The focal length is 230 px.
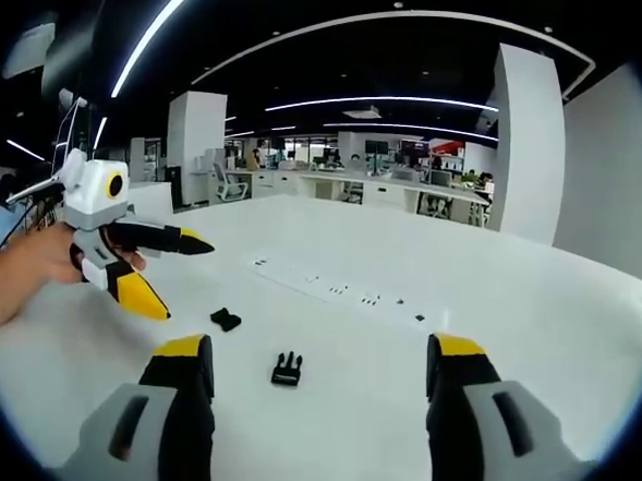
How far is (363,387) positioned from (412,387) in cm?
3.9

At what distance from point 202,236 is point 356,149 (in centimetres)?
493.7

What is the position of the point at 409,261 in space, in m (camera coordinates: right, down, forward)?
(0.148, 0.035, 0.364)

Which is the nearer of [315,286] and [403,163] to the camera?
[315,286]

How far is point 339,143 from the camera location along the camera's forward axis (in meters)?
4.65

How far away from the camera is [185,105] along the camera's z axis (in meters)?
3.47

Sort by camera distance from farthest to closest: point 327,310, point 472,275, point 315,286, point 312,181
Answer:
point 312,181, point 472,275, point 315,286, point 327,310

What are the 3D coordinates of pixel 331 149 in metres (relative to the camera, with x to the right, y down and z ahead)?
(0.236, -1.947, 4.669)

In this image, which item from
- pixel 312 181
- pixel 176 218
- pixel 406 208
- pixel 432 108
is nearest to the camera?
pixel 176 218

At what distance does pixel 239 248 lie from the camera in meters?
0.39

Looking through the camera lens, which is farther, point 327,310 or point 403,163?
point 403,163

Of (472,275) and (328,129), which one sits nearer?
(472,275)

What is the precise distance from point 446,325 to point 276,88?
516.4 cm

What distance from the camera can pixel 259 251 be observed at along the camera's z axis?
38.1 cm

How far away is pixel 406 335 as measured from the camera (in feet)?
0.65

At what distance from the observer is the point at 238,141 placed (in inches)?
195.15

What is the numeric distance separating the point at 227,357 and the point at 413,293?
8.85 inches

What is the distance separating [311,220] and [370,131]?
16.361ft

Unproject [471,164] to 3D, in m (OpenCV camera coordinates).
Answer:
(3.569, -1.801, 4.367)

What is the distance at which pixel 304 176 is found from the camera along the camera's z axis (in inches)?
101.03

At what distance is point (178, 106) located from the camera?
142.14 inches

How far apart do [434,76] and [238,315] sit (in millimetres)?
4140

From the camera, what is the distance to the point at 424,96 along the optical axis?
3412mm
